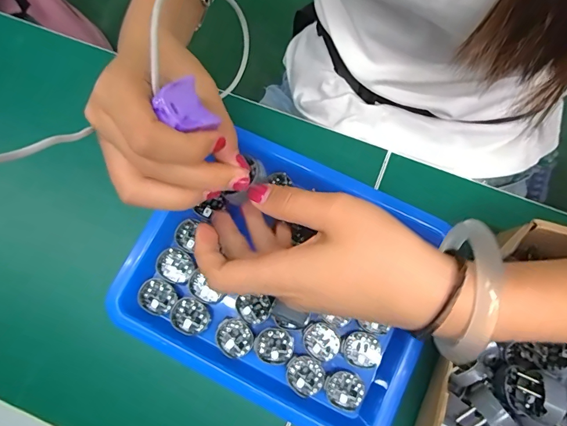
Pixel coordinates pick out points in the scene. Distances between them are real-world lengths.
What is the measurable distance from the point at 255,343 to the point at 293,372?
3.4 cm

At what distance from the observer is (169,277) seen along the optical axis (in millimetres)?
303

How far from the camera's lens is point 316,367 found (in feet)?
0.931

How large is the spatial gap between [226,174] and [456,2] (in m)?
0.143

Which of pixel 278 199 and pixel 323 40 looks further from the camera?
pixel 323 40

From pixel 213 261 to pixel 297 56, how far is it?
29.4 cm

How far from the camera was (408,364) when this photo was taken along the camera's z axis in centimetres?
27.0

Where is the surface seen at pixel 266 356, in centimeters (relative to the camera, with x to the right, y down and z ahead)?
(-1.2, 10.5, 28.6)

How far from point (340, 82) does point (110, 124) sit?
0.242 m

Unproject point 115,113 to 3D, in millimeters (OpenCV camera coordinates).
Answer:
(-77, -46, 184)

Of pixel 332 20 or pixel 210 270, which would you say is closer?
pixel 210 270

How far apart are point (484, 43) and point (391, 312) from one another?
0.132 m

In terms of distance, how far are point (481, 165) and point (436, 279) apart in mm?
228

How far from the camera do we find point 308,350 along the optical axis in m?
0.287

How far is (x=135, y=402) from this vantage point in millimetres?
294

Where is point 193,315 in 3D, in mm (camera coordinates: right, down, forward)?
(-67, 77, 294)

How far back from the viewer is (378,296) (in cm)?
18.3

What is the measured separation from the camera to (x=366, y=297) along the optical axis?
0.186m

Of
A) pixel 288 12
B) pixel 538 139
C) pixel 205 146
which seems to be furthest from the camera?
pixel 288 12

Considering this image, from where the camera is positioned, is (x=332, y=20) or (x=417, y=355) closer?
(x=417, y=355)

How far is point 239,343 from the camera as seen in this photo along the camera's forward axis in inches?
11.36

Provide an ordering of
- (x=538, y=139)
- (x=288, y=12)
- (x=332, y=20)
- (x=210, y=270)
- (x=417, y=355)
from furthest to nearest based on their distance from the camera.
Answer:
1. (x=288, y=12)
2. (x=538, y=139)
3. (x=332, y=20)
4. (x=417, y=355)
5. (x=210, y=270)

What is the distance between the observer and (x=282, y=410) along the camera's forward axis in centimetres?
28.0
